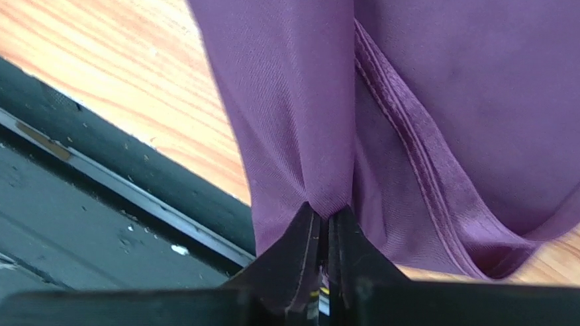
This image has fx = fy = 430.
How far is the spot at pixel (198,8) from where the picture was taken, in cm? 15.0 centimeters
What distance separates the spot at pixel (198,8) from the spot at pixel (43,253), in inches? 6.1 inches
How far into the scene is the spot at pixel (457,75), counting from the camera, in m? 0.138 meters
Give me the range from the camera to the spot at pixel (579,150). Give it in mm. 138 millimeters
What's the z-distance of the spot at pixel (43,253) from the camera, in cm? 22.3 centimeters
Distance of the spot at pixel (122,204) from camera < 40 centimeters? Yes
